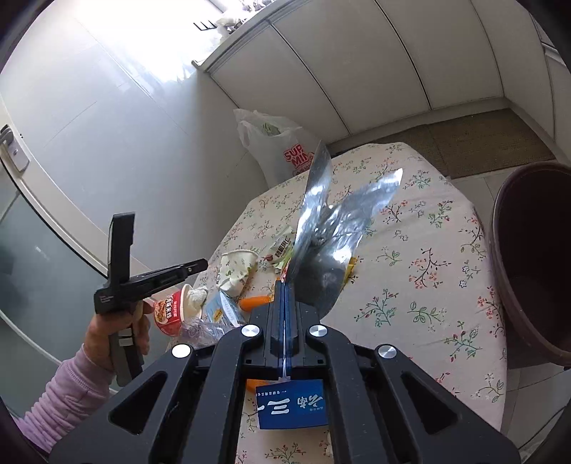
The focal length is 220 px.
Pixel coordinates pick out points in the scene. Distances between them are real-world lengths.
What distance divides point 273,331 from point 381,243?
242 mm

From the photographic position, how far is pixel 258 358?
0.070 meters

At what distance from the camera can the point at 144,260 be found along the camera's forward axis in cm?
55.3

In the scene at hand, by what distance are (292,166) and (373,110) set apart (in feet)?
1.426

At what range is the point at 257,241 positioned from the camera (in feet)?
1.581

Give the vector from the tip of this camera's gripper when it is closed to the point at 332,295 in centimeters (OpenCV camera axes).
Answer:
(3.0, 0.5, 1.2)

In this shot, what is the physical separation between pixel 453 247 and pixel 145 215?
73.3cm

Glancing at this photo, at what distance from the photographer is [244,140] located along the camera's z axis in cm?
87.6

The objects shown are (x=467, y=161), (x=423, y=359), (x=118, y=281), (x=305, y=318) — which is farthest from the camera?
(x=467, y=161)

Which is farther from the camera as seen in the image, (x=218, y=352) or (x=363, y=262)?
(x=363, y=262)

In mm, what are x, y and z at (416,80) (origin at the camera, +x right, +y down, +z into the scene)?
(509, -594, 588)

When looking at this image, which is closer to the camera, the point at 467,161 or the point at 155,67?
the point at 467,161

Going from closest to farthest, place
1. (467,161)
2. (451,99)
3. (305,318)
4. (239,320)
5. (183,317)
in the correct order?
(305,318), (239,320), (183,317), (467,161), (451,99)

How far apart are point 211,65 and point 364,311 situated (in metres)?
1.105

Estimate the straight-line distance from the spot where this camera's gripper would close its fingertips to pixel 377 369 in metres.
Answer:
0.077

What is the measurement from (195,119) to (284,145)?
1.266 ft

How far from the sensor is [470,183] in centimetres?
47.7

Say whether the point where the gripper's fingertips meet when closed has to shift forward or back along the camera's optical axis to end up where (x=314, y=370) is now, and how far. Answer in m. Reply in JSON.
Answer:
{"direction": "back", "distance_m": 0.062}

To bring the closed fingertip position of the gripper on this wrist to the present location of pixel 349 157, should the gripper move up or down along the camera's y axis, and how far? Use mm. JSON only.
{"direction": "up", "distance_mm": 208}

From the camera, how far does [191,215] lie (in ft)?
2.311

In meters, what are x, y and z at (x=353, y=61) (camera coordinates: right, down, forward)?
(0.261, -0.655, 0.623)

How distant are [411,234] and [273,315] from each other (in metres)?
0.241

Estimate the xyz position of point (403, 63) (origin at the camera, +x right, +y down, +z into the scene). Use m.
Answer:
(0.446, -0.640, 0.552)

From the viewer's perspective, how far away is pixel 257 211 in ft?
1.887

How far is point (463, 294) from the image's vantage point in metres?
0.170

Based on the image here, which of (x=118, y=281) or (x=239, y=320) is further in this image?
(x=239, y=320)

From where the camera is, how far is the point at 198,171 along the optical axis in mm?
743
